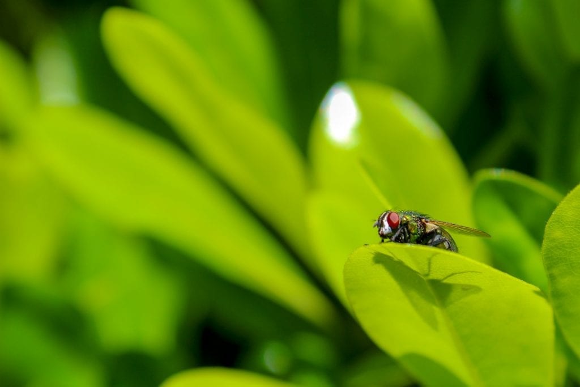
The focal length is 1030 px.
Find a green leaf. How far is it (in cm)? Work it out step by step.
Position in the image: (167, 201)
Edge pixels: (38, 118), (330, 308)
Span in pixels = √((330 - 38)² + (308 - 118)²) = 348 px
Physical span ≈ 3.2 cm
Depth = focal length × physical span / span in pixels = 1030 × 3.2 / 348 = 9.5 cm
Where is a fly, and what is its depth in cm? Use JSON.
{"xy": [420, 229], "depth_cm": 8.1}
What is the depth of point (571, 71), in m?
0.08
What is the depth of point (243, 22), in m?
0.10
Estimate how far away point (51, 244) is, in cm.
9.8
